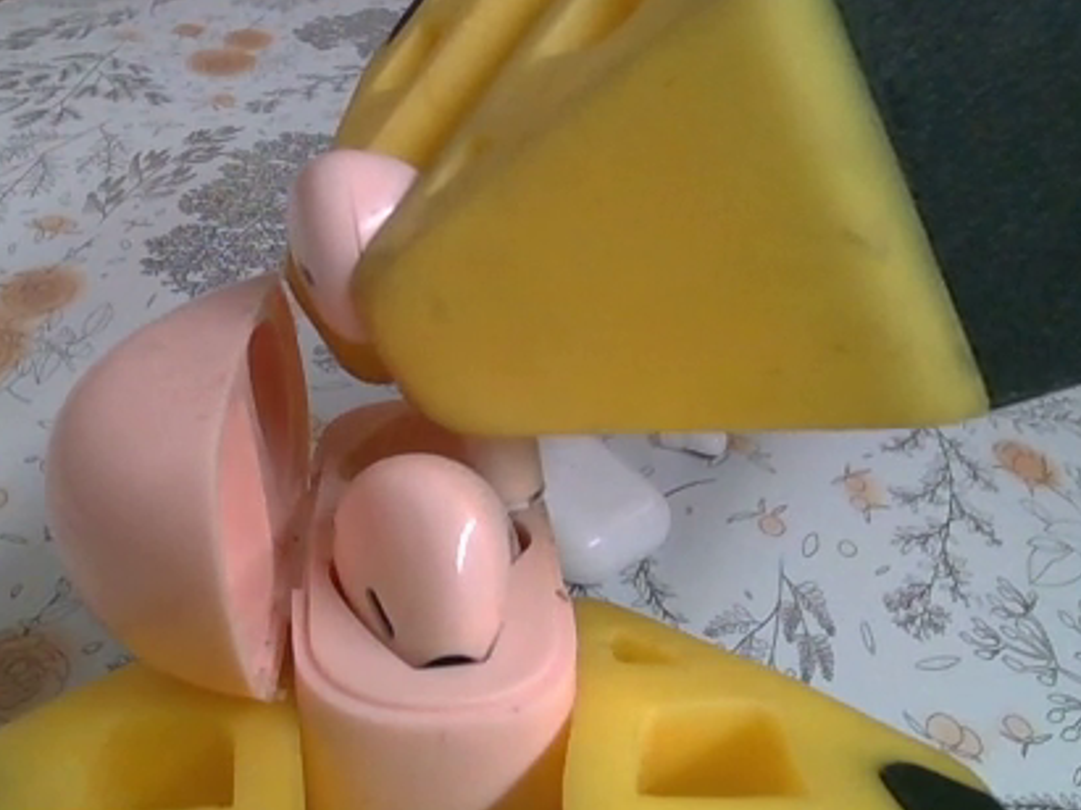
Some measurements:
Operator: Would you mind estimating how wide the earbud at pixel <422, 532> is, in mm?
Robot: I'd say 13 mm.
